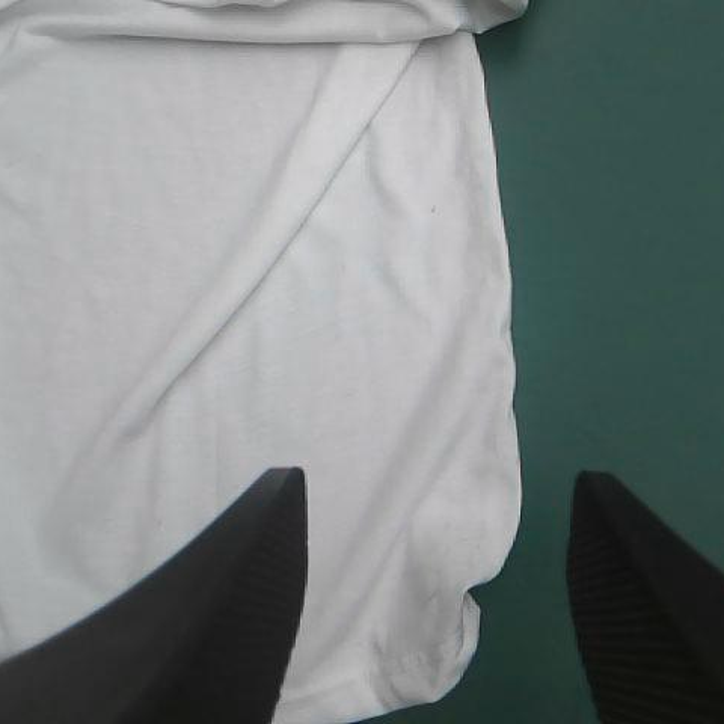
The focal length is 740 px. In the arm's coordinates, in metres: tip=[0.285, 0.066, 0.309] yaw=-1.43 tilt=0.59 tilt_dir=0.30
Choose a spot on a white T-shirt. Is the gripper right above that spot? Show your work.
White T-shirt: at (228, 263)
Spot straight below the gripper: (478, 505)
Error right in the picture ≈ -0.125 m
Error up in the picture ≈ 0.116 m
Picture right, in the arm's axes = (cos(yaw), sin(yaw)) = (cos(-1.43), sin(-1.43)) = (0.140, -0.990)
Picture up, in the arm's axes = (-sin(yaw), cos(yaw)) = (0.990, 0.140)
Move = error right × picture right + error up × picture up = -0.125 × (0.140, -0.990) + 0.116 × (0.990, 0.140) = (0.097, 0.140) m
New position = tip + move = (0.285, 0.066) + (0.097, 0.140) = (0.382, 0.206) m
Length of the move = √(0.097² + 0.140²) = 0.170 m
Lined up (within 0.02 m)? 0.170 ≥ 0.02, so no
